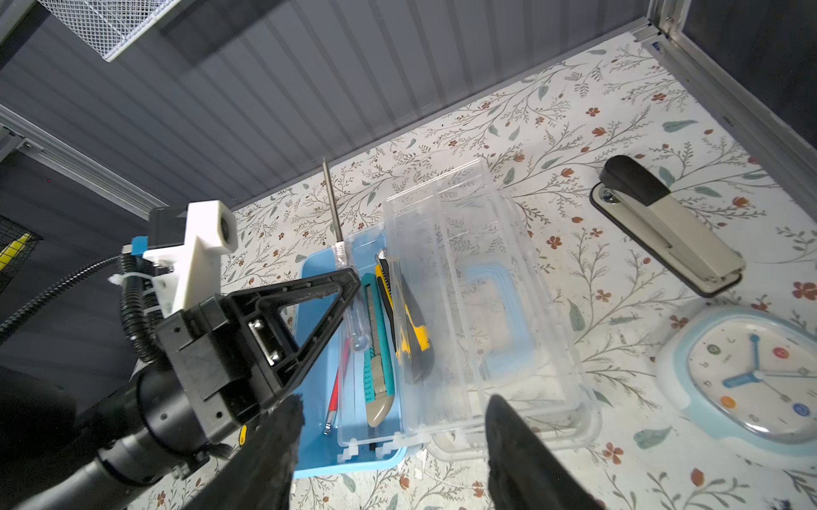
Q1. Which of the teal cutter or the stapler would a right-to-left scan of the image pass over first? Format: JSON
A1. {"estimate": "the stapler"}

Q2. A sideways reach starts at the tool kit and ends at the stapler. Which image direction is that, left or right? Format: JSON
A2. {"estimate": "right"}

